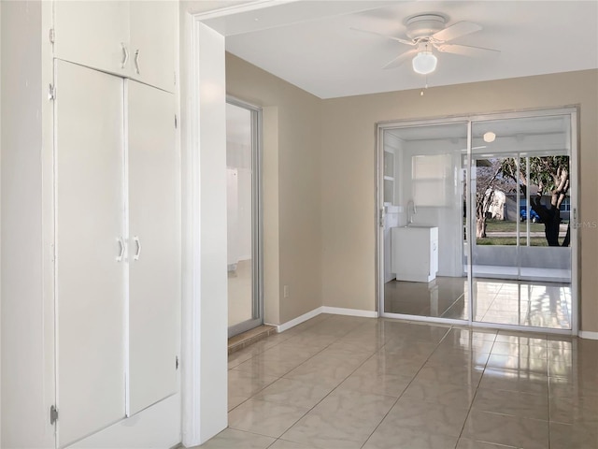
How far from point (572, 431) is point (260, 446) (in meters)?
1.70

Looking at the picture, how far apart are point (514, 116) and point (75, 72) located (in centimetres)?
423

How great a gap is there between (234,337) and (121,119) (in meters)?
2.72

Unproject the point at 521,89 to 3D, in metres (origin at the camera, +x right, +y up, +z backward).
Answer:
(2.17, 1.32, -4.86)

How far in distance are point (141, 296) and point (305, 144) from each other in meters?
3.41

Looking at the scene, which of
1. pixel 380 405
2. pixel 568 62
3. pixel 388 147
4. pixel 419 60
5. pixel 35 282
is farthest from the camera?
pixel 388 147

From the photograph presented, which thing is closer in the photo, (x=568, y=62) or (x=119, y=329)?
(x=119, y=329)

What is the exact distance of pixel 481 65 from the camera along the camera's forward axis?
4418 millimetres

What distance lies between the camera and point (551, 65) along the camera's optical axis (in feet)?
14.6

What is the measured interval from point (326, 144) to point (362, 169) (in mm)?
528

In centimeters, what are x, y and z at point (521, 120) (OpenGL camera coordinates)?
(220, 103, -491)

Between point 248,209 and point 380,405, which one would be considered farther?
point 248,209

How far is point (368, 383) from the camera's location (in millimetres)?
3467

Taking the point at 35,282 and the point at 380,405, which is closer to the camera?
the point at 35,282

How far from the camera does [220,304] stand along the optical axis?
271 cm

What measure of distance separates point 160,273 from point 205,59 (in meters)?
1.11

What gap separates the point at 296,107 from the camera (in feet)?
17.1

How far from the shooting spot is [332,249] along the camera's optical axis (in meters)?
5.78

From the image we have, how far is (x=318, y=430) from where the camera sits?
108 inches

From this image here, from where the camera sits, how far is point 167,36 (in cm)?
246

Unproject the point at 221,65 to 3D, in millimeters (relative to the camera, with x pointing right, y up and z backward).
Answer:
(-414, 856, -2676)

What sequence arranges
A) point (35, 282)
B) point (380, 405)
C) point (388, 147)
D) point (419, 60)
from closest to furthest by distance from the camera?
point (35, 282) → point (380, 405) → point (419, 60) → point (388, 147)

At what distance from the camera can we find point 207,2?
2.45 metres
